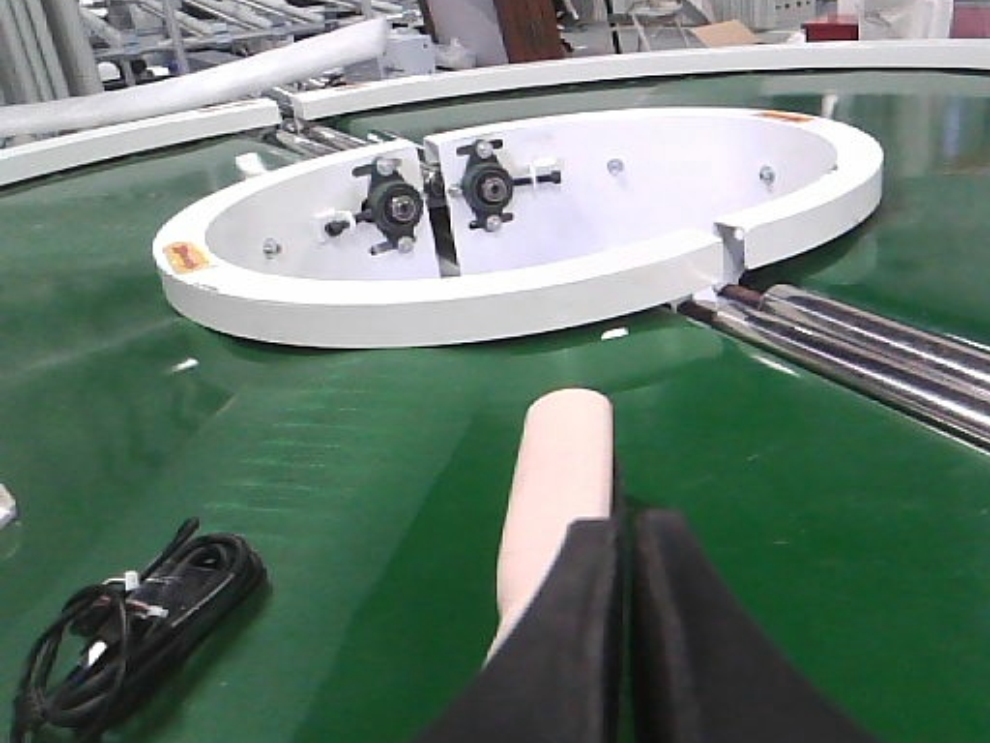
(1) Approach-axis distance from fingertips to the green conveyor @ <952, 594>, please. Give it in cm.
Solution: approx. 20.3 cm
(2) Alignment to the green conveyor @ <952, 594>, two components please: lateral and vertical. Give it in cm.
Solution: 12.7 cm right, 14.8 cm down
